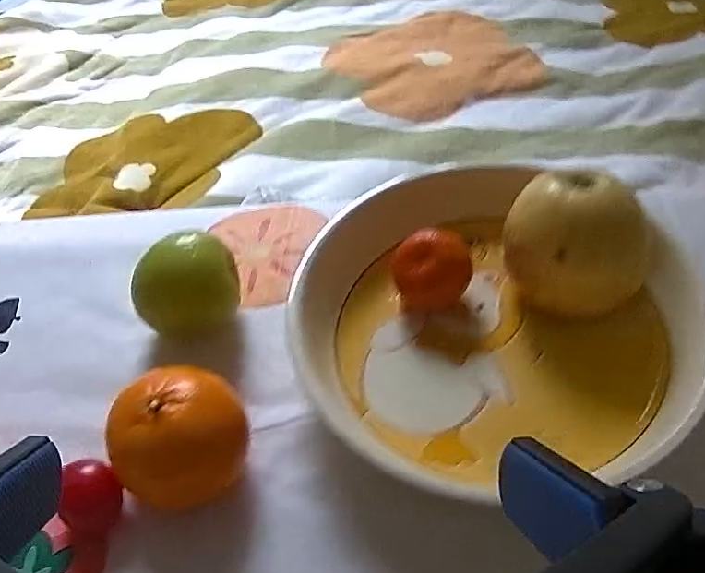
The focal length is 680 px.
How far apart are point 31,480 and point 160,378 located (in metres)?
0.168

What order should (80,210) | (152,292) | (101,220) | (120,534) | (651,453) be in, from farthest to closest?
(80,210) → (101,220) → (152,292) → (120,534) → (651,453)

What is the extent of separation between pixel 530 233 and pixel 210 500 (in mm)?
184

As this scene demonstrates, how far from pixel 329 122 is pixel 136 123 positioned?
0.853ft

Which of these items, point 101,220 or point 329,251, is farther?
point 101,220

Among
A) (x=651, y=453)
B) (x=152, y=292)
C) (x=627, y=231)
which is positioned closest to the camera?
(x=651, y=453)

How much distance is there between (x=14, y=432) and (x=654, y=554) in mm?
319

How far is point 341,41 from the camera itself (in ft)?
3.076

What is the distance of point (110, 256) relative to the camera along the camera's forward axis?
40.0 cm

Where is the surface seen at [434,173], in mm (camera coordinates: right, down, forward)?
(45, -61, 370)

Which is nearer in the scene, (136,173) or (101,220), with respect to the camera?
(101,220)

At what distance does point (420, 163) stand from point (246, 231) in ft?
1.211

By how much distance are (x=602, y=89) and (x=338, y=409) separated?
0.689 meters

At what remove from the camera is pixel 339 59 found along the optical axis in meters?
0.893

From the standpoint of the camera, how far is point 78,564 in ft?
0.865

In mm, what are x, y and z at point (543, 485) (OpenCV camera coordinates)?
(34, 34, 114)

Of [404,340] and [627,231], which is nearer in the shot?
[627,231]

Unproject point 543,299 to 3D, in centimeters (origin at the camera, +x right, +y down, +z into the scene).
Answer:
(9.0, 0.6, 31.5)

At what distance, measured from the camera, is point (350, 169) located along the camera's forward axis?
2.398 ft

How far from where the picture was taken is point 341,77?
0.861 meters

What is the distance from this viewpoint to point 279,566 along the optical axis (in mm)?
262

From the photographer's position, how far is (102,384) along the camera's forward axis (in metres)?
0.333

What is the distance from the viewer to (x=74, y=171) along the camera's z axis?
807 millimetres
